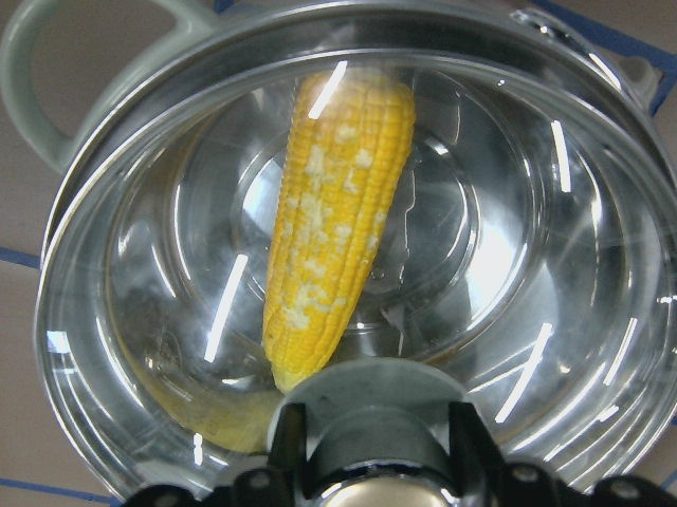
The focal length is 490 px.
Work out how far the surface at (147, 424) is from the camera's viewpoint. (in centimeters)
22 cm.

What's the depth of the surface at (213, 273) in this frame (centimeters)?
28 cm.

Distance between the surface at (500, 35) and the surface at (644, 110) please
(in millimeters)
59 mm.

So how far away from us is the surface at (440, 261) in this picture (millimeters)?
285 mm.

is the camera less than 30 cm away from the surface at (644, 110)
Yep.

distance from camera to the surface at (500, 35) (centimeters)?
14 cm.

